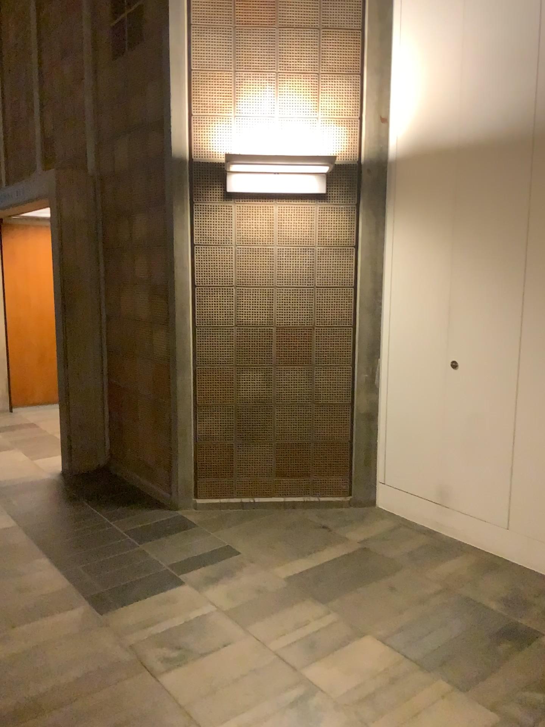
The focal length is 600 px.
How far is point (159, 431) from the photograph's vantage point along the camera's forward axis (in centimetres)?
407

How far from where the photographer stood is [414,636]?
2.55 m

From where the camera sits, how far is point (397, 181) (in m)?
3.65

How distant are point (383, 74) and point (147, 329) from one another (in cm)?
221

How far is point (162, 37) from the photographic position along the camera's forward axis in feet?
11.9

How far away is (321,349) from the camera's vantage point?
3.86 metres

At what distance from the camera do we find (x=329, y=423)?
3.94m

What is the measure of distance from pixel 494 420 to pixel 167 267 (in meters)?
2.13

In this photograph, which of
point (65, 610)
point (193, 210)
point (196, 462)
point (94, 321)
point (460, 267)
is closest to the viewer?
point (65, 610)

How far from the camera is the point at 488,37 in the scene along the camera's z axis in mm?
3109

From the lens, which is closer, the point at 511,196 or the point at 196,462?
the point at 511,196

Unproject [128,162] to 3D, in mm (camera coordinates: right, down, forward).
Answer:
(-1001, -1349, 4203)

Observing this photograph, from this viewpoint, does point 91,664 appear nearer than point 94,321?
Yes

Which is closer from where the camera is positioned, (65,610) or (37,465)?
(65,610)

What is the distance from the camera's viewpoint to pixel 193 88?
358cm

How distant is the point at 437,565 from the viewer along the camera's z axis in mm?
3166

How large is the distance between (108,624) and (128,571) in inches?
18.7

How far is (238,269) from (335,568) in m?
1.83

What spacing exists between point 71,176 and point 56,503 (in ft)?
7.67

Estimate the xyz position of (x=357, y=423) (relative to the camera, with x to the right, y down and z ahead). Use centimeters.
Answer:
(56, 44, 392)

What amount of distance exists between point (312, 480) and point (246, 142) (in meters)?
2.18

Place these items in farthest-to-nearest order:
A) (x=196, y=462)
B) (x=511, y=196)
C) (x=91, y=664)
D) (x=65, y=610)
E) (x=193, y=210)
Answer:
1. (x=196, y=462)
2. (x=193, y=210)
3. (x=511, y=196)
4. (x=65, y=610)
5. (x=91, y=664)

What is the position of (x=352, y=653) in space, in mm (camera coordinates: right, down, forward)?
(325, 1200, 2432)
